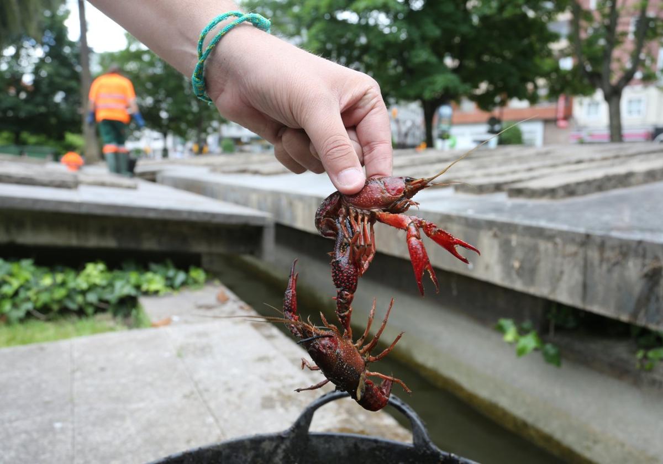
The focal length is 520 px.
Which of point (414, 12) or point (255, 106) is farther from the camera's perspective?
point (414, 12)

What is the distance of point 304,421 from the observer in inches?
69.4

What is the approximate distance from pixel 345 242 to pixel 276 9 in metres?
25.4

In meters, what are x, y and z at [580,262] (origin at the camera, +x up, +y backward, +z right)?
(-0.17, -3.00, 1.45)

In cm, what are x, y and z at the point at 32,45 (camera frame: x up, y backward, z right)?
(1161, -3216, -1863)

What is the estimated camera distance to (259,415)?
118 inches

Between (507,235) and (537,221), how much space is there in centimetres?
21

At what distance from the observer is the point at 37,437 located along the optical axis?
2701 mm

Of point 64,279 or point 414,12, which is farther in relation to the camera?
point 414,12

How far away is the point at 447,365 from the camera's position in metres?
4.78

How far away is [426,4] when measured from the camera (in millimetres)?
18891

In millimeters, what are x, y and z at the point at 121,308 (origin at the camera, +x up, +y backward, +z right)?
(-772, -5211, -2121)

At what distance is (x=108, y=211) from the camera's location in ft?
16.1

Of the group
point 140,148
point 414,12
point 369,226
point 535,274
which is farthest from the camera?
point 140,148

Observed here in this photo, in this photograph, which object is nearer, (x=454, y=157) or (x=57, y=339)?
(x=57, y=339)

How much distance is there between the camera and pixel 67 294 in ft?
16.4

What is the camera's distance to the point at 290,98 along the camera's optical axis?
143 centimetres

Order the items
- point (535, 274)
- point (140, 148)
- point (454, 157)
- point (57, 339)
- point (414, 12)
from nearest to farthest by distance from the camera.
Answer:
point (535, 274), point (57, 339), point (454, 157), point (414, 12), point (140, 148)

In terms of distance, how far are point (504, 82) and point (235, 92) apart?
799 inches

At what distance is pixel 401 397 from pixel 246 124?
3.37m

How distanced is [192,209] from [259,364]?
214 cm

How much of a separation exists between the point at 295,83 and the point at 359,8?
1689 cm

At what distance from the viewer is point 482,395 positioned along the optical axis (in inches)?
174
